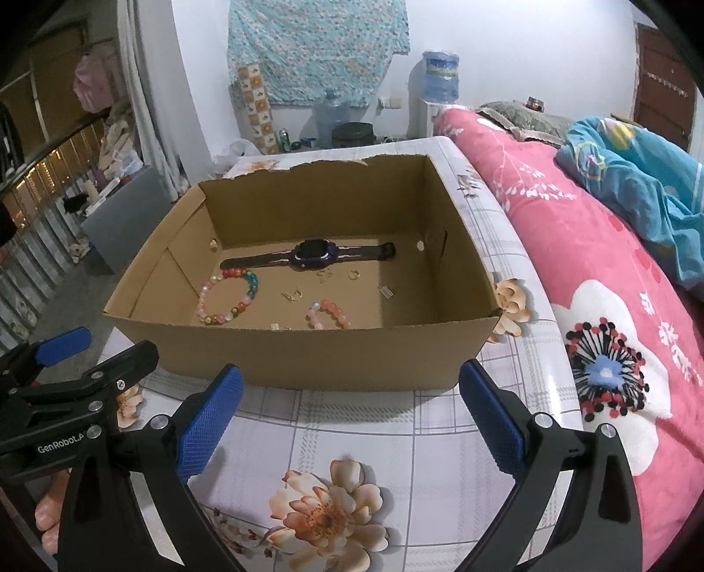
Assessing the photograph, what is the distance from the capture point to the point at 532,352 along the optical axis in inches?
7.90

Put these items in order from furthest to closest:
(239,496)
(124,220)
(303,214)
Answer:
(124,220)
(303,214)
(239,496)

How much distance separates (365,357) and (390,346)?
2.0 centimetres

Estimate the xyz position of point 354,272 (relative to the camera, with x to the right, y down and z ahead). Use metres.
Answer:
(0.006, -0.021, 0.310)

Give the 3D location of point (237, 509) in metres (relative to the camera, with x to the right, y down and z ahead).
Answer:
(-0.093, 0.183, 0.155)

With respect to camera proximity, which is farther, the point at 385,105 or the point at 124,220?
the point at 385,105

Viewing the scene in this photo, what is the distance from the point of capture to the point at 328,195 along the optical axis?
1.017ft

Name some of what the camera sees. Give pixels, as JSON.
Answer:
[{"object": "pink flowered cover", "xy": [616, 308]}]

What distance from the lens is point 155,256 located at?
22.8 cm

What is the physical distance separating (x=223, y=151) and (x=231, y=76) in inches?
27.07

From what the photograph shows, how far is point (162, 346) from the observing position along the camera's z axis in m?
0.18

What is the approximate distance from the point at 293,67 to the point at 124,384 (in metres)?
2.20

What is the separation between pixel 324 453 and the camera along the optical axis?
18.9 cm

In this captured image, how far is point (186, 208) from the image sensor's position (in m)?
0.28

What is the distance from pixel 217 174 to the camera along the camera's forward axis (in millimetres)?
1531

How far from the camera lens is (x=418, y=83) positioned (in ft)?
4.98

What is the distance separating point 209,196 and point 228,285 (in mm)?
123

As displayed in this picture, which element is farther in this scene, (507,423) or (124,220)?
(124,220)
